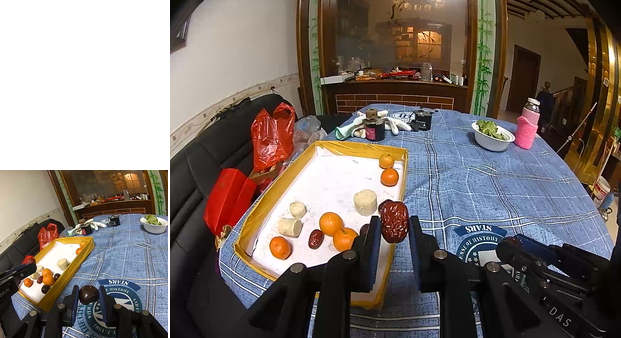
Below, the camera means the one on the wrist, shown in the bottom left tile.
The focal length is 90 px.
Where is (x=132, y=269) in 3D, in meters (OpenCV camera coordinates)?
(0.130, 0.039, 0.226)

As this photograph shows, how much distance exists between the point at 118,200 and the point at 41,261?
1.198 m

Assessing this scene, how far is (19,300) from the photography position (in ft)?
0.782

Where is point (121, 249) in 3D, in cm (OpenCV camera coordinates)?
(12.6, -1.9, 29.9)

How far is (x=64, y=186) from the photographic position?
1286 mm

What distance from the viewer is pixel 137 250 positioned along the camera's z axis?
278mm

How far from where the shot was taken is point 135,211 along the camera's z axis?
101.4 centimetres

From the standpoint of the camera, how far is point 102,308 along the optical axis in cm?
7.7

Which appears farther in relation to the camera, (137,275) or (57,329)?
(137,275)

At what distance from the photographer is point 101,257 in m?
0.303

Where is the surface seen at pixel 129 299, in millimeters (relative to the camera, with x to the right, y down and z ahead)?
(95, 94, 162)

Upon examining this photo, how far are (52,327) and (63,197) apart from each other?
1.915 m

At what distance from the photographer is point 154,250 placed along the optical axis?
25.3cm

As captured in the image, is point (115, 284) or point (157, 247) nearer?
point (115, 284)

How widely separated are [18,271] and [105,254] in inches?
10.09

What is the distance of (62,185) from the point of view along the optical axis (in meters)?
1.397

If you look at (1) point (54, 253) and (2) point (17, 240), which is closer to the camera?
(1) point (54, 253)

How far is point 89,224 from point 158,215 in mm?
510

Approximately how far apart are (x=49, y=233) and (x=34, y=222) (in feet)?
2.282

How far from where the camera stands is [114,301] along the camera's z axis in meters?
0.081

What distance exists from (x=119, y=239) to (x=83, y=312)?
300mm

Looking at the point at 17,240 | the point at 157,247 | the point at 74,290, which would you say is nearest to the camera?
the point at 74,290

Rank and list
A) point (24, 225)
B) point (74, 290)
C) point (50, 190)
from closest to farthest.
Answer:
1. point (74, 290)
2. point (24, 225)
3. point (50, 190)
